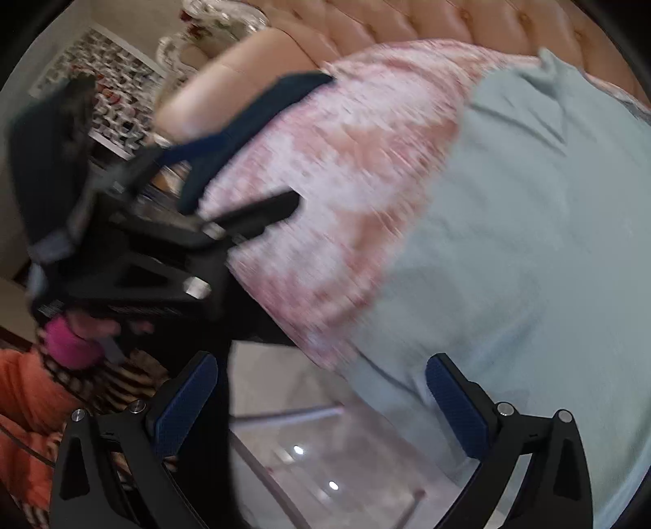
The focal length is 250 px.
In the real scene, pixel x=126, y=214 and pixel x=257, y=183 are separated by 21.5 centimeters, point to point.
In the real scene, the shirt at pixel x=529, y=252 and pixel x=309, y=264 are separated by 15.1 centimeters, point to point.
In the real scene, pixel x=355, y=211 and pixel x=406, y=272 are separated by 6.8 centimeters, point to point.
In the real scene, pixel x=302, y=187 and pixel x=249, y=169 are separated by 11.3 centimeters, point to point.
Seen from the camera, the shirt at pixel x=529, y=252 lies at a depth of 10.0 centimeters.
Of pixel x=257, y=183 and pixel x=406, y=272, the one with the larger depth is pixel x=257, y=183.
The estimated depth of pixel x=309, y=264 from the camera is 19.2 centimeters.
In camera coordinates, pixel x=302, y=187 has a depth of 22.3 centimeters.
